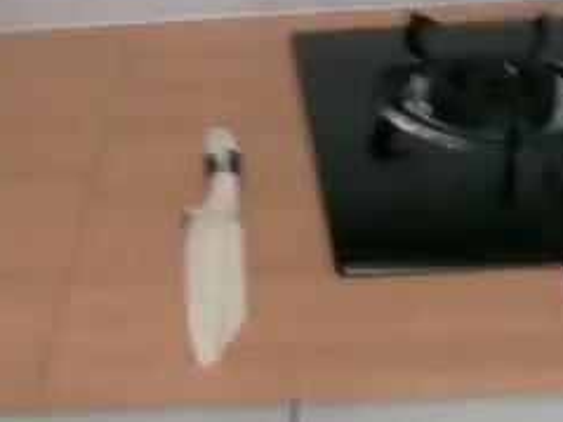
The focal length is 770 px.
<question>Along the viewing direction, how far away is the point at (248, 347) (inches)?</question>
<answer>Approximately 19.7 inches</answer>
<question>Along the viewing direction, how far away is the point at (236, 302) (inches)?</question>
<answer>Approximately 20.3 inches</answer>
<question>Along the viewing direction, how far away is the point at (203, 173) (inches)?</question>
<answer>Approximately 26.2 inches</answer>
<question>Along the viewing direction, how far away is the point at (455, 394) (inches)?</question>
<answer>Approximately 19.4 inches</answer>
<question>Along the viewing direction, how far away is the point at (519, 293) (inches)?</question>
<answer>Approximately 21.5 inches</answer>
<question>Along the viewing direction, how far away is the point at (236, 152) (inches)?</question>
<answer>Approximately 25.6 inches</answer>
